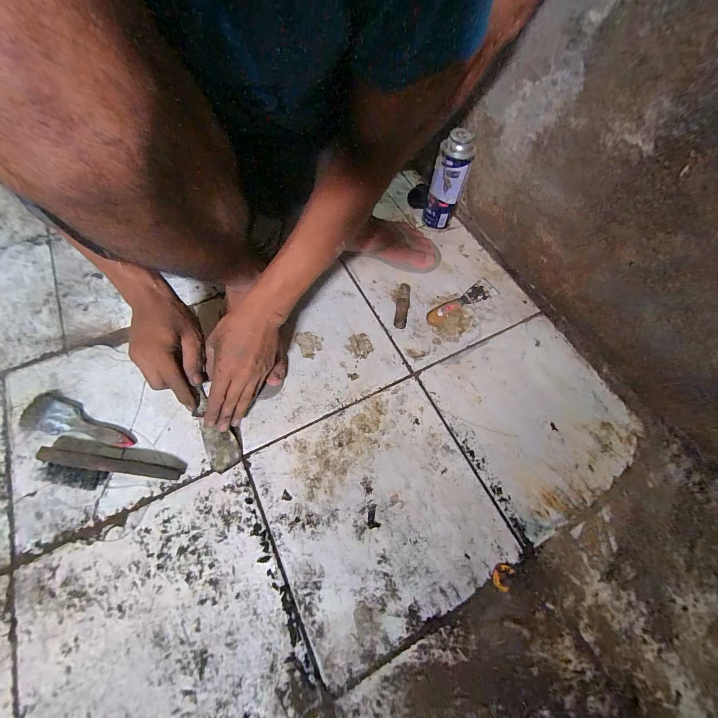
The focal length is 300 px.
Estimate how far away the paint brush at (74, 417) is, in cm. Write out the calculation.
Edges: (20, 418), (136, 440)
Physical span across the line of sight ≈ 18.1 cm
Span in the image = √((136 − 20)² + (440 − 418)²) = 118 px
Distance = focal length × physical span / span in the image = 300 × 18.1 / 118 = 46.0 cm
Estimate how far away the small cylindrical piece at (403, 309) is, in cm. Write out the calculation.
Edges: (403, 283), (400, 329)
Physical span across the line of sight ≈ 8.8 cm
Span in the image = √((403 − 400)² + (329 − 283)²) = 46 px
Distance = focal length × physical span / span in the image = 300 × 8.8 / 46 = 57.4 cm
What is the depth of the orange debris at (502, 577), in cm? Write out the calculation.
Edges: (502, 563), (502, 592)
Physical span across the line of sight ≈ 3.8 cm
Span in the image = 592 − 563 = 29 px
Distance = focal length × physical span / span in the image = 300 × 3.8 / 29 = 39.3 cm
